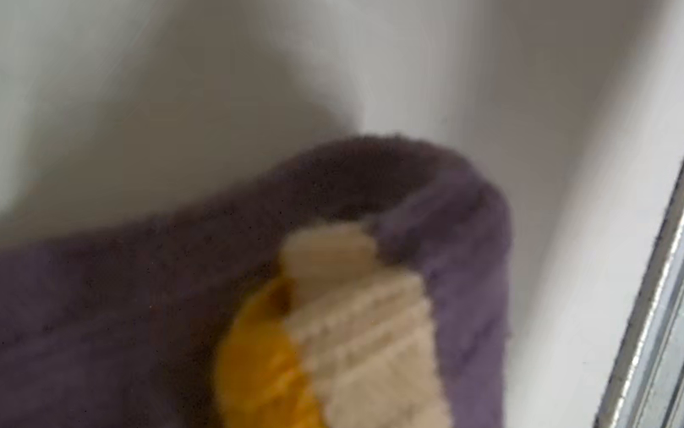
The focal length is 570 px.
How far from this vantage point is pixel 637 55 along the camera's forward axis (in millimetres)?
118

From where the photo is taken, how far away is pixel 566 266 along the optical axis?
12.6 cm

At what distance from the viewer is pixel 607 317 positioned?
146 mm

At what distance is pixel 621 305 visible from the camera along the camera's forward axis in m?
0.149

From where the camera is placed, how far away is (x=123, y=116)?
0.063m

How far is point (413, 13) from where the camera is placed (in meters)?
0.078

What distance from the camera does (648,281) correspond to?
15.4 cm

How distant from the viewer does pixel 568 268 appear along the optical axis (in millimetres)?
127

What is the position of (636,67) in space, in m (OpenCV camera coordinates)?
(0.064, -0.030, 0.119)

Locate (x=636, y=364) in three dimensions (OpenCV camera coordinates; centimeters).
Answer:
(8.9, 4.2, 16.2)

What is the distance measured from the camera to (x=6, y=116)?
0.057 m
